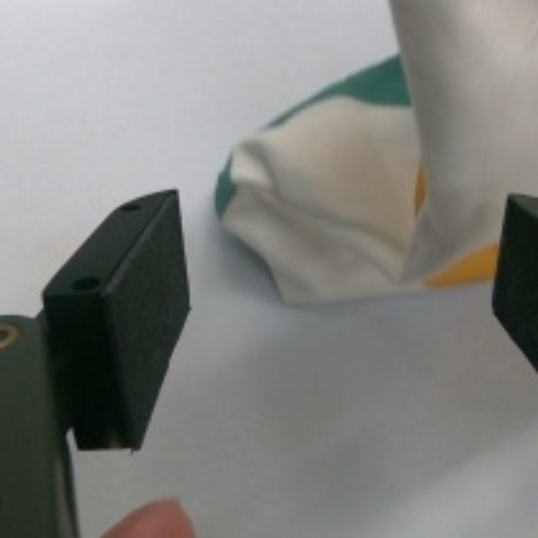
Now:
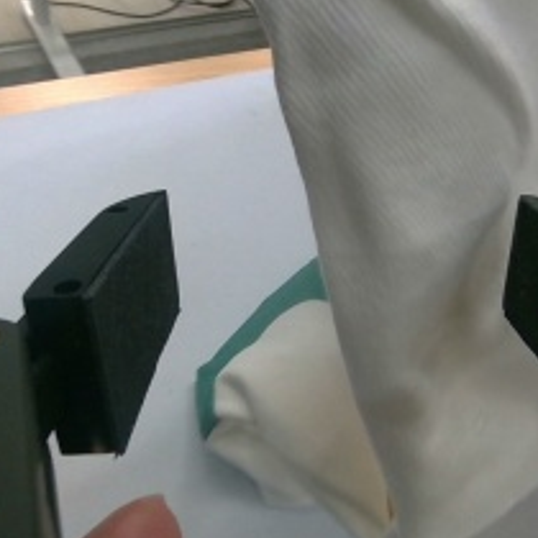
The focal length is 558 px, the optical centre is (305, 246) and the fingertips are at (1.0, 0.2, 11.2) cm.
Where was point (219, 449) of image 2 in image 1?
[235, 228]
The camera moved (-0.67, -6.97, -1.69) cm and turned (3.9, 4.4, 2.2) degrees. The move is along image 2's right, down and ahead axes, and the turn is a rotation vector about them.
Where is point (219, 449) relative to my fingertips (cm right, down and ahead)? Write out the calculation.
Match in image 1: (235, 228)
Lens distortion: small
Corrected for the turn = (235, 228) rotated by (-3.9, -4.4, -2.2) degrees = (191, 270)
Parallax in y = 270 - 449 = -179 px
Pixels from centre = 270 - 246 = 24 px
Depth = (focal length * move down - pixels from centre * move ahead) / parallax = (558 * (-6.97) - 24 * (-1.69)) / (-179) = (-3889.26 - (-40.56)) / (-179) = -3848.7 / (-179) = 21.5 cm
Right of the camera = (x - centre x) * depth / focal length = (219 - 305) * 21.5 / 558 = -3.3 cm
Down from the camera = (y - centre y) * depth / focal length = (449 - 246) * 21.5 / 558 = 7.8 cm
Offset = (right, down, depth) - fingertips = (-3.3, 7.8, 21.5) - (1.0, 0.2, 11.2) = (-4.3, 7.6, 10.3) cm
Between the fingers? no
